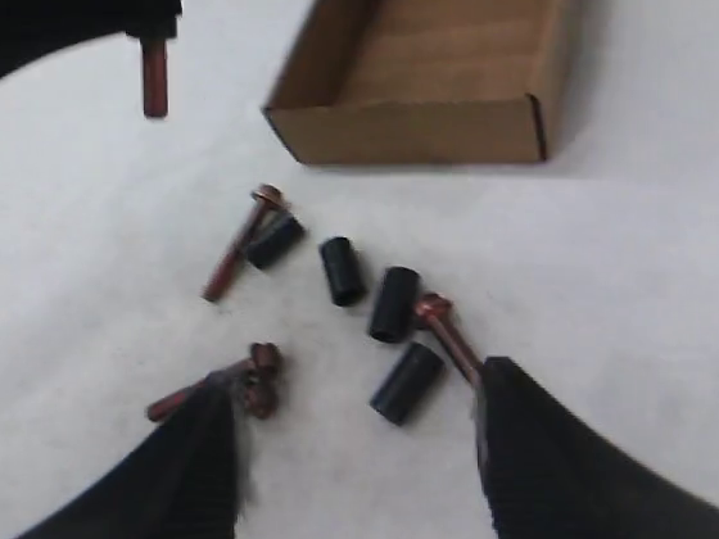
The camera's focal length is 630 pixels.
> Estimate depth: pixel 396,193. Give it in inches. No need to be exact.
13 in
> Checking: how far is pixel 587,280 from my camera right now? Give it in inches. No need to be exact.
11 in
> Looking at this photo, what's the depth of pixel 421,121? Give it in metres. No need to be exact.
0.31 m
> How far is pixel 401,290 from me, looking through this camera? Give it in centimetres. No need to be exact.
29 cm
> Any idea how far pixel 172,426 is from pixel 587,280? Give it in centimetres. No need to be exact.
22 cm
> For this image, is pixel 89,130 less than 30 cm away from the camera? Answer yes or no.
No
